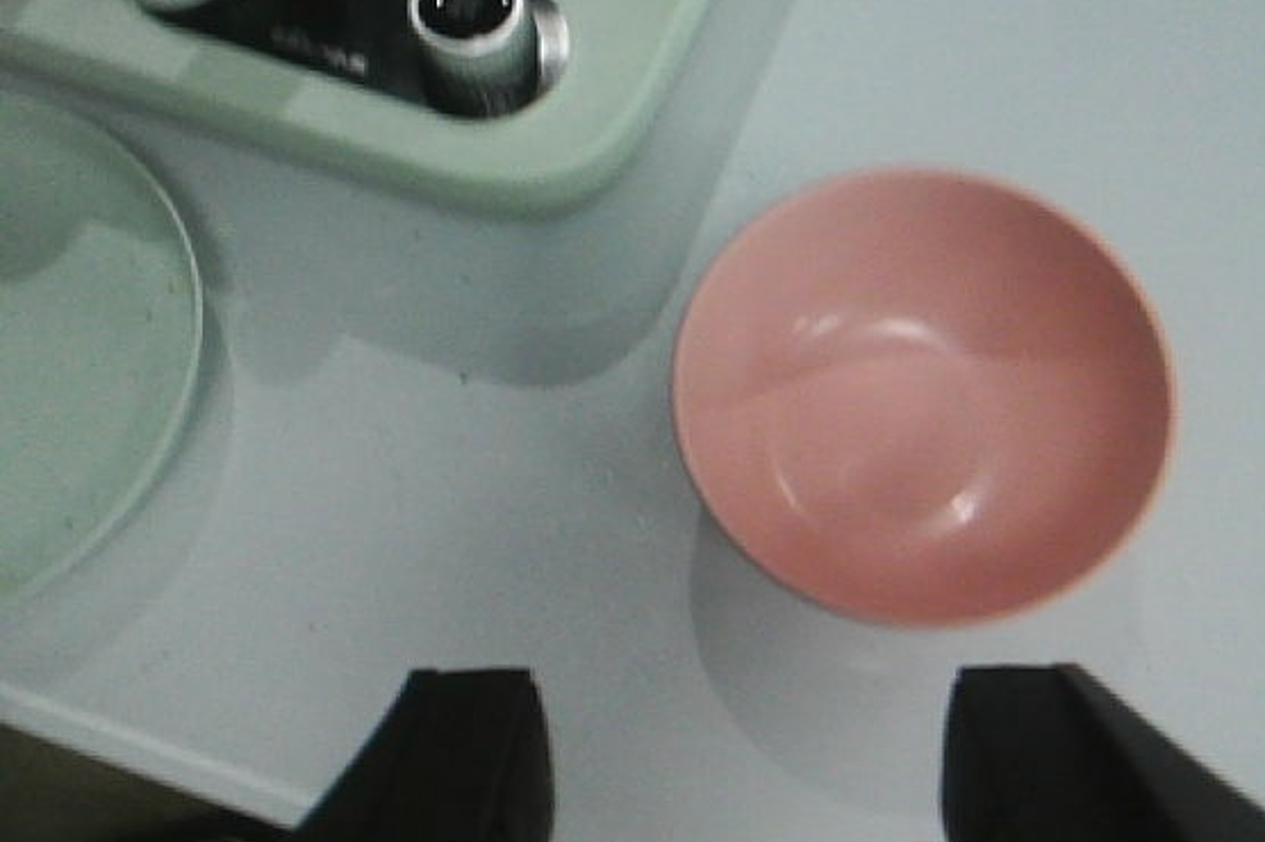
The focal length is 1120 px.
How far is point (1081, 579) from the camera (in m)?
0.29
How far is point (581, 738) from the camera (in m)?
0.33
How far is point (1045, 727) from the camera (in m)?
0.10
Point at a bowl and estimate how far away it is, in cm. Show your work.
Position in the image: (922, 378)
Endpoints: (674, 397), (1172, 397)
Apparent size = 1172 - 674 = 498 px
Actual size ≈ 14.1 cm
Depth = focal length * actual size / apparent size = 1120 * 14.1 / 498 = 31.7 cm
